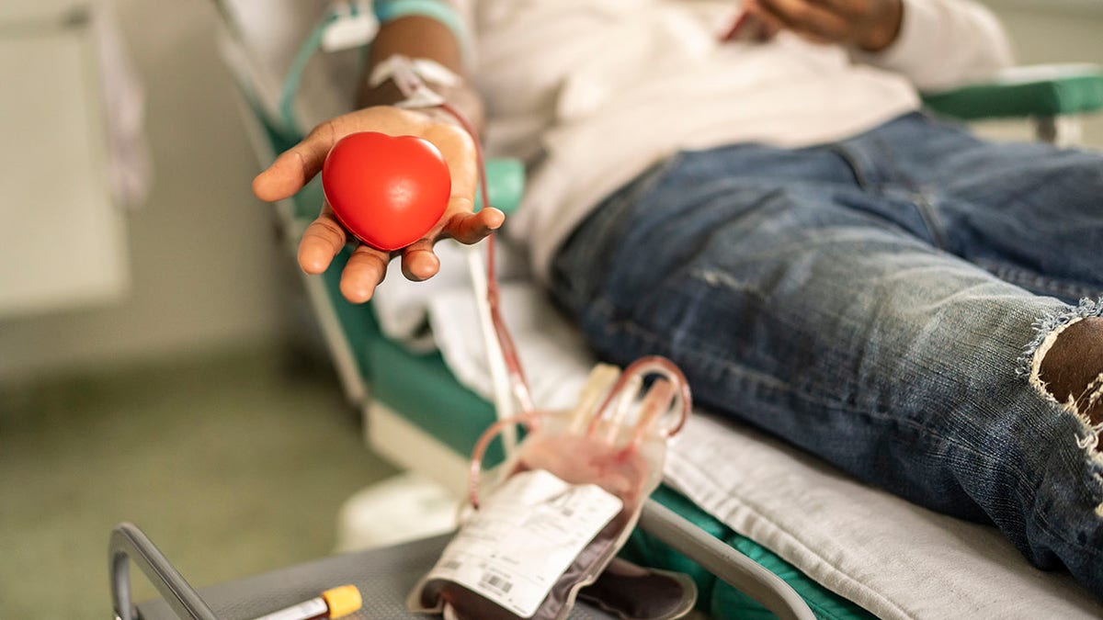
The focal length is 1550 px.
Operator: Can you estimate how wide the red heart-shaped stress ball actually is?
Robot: around 2.6 in
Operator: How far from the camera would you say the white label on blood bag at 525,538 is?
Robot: around 34.6 in
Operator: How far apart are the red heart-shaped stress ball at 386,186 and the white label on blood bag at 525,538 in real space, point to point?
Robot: around 8.9 in
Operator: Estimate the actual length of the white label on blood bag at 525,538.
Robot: around 4.4 in
